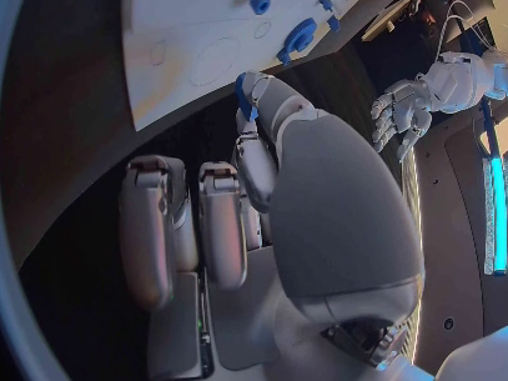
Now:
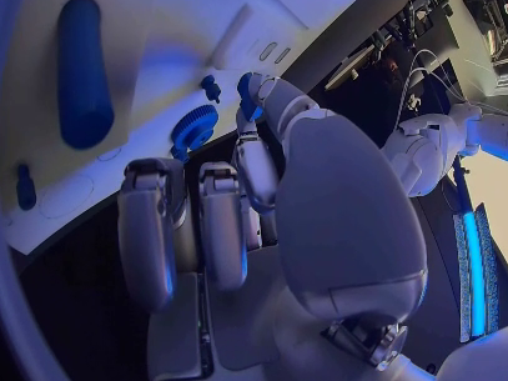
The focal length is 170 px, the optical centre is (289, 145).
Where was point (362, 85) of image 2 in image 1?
[398, 39]
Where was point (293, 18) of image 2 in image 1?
out of view
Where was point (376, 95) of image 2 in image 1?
[412, 48]
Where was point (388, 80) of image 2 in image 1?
[425, 34]
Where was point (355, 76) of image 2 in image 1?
[391, 28]
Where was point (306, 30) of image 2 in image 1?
out of view
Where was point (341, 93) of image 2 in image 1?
[377, 44]
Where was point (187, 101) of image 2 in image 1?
[308, 9]
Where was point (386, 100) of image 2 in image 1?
[422, 54]
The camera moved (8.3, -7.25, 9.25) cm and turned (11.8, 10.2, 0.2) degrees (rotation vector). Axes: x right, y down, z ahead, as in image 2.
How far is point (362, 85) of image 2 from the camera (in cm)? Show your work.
Same point in image 1: (398, 39)
Lens distortion: too large to triangulate
Depth ≈ 212.5 cm
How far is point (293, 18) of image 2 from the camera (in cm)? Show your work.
Same point in image 1: out of view, so can't triangulate
Depth ≈ 15.1 cm
